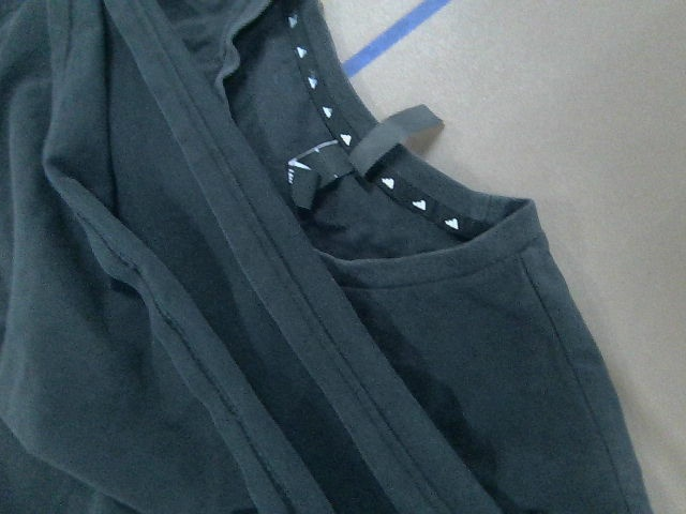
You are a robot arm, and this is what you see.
Input: How far away from the viewer does pixel [549, 70] sit?
Output: 9.7 inches
Input: Pixel [142, 258] closer than 6 inches to the lens? Yes or no?
Output: no
Input: How far away from the viewer does pixel [412, 465] sit?
Output: 9.0 inches
Input: Pixel [176, 109] — depth?
Output: 11.4 inches
